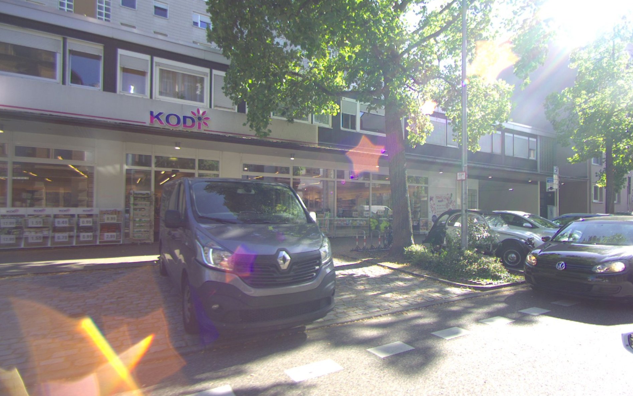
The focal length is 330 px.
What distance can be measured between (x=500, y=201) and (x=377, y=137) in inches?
635

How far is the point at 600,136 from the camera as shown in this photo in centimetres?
1570

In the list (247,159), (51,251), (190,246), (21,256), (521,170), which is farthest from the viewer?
(521,170)

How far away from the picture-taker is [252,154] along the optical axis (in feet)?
45.2

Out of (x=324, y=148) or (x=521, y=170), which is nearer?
(x=324, y=148)

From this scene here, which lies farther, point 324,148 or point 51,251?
point 324,148

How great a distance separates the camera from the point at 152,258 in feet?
27.3

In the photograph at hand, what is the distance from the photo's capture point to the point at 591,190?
86.2 ft

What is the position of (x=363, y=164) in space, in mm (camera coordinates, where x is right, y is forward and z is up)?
(2375, 16742, 1615)

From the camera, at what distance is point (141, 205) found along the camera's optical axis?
11127mm

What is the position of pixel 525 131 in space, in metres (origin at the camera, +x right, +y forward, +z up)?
(15.37, 24.25, 4.69)

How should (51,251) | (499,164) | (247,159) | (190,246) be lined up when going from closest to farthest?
(190,246) → (51,251) → (247,159) → (499,164)

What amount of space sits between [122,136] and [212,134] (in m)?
3.18

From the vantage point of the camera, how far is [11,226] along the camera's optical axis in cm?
959

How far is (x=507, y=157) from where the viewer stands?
23.2 metres

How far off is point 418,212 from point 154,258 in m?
14.7

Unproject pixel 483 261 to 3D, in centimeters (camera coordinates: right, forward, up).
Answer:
(372, 731, -135)

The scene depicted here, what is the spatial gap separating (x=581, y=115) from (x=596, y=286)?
48.9 ft

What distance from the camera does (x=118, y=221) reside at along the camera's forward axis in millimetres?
11222

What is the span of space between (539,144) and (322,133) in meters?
19.6

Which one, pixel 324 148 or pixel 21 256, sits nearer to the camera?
pixel 21 256

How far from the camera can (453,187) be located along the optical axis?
20270 mm

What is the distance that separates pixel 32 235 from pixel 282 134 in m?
8.21
